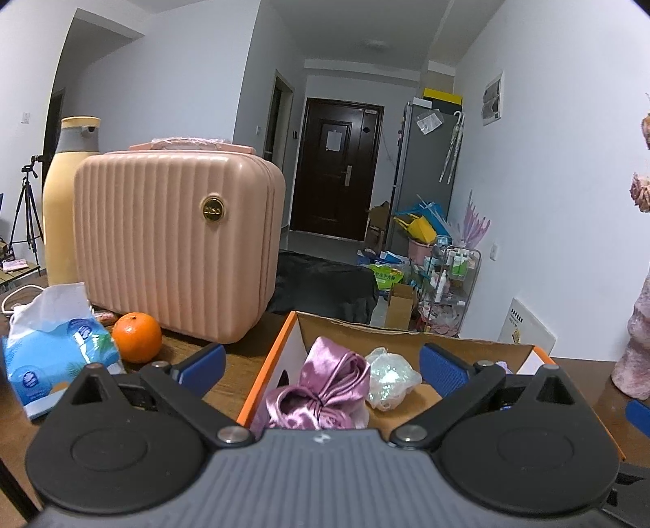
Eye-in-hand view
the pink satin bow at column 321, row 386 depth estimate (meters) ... 0.2
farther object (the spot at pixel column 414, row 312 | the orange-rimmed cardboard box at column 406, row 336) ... spot at pixel column 414, row 312
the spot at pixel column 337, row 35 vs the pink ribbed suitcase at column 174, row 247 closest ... pink ribbed suitcase at column 174, row 247
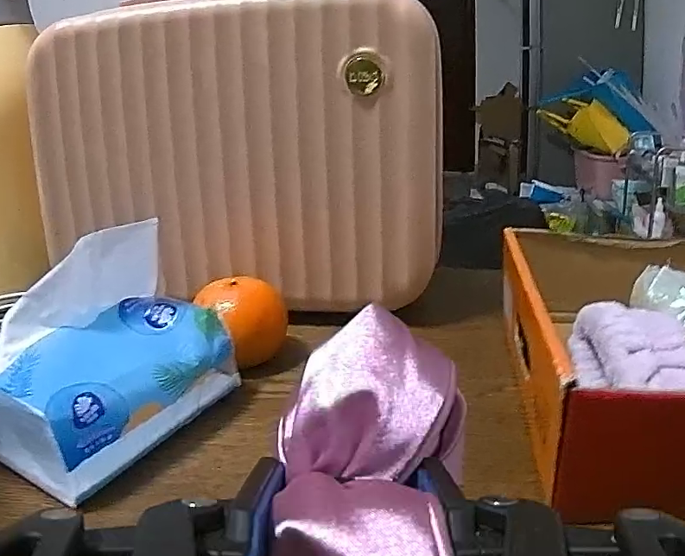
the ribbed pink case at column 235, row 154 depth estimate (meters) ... 0.4
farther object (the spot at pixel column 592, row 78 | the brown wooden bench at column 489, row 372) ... spot at pixel column 592, row 78
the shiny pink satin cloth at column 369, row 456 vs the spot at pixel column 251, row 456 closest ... shiny pink satin cloth at column 369, row 456
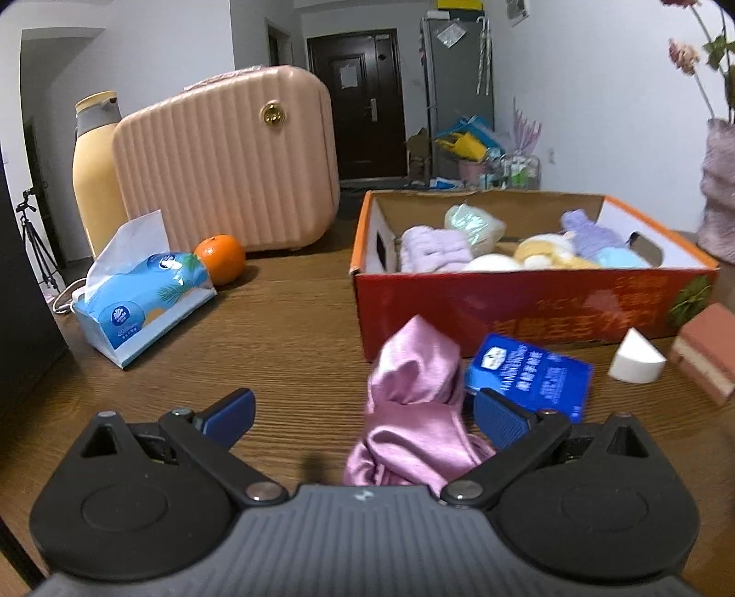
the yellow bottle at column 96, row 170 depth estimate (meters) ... 0.4
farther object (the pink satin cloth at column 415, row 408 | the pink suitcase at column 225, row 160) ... pink suitcase
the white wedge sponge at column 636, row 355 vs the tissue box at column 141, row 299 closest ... white wedge sponge
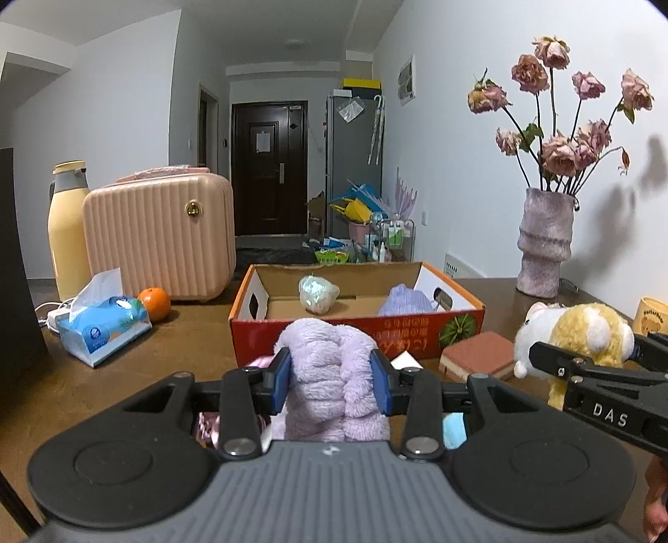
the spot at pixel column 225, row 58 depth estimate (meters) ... 3.4
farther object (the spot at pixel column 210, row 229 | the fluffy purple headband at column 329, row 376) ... spot at pixel column 210, row 229
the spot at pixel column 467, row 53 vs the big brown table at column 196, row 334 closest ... big brown table at column 196, row 334
